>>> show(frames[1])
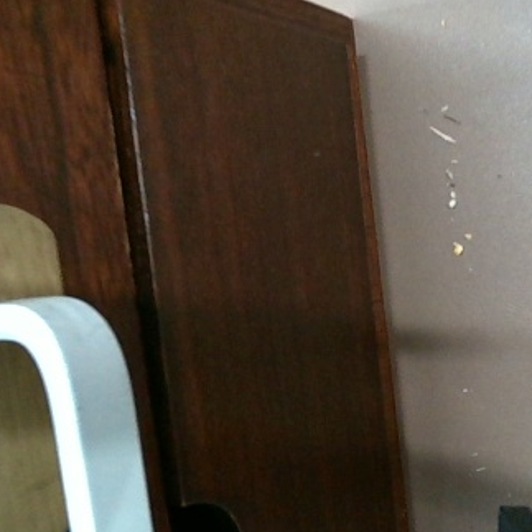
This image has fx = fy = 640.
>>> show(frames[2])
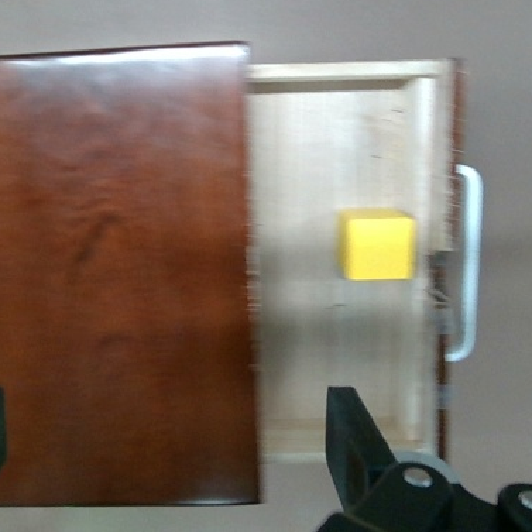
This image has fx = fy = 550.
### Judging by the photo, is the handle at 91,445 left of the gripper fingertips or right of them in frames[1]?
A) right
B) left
B

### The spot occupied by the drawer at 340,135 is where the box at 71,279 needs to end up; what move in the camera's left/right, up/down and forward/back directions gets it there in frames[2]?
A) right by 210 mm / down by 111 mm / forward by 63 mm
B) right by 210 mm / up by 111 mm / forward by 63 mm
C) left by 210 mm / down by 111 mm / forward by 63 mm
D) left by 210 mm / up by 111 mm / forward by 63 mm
B

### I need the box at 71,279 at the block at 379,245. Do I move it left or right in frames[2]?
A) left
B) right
B

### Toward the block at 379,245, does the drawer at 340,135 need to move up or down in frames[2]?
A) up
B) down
B

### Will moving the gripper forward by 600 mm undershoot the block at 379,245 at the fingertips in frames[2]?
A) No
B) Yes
A

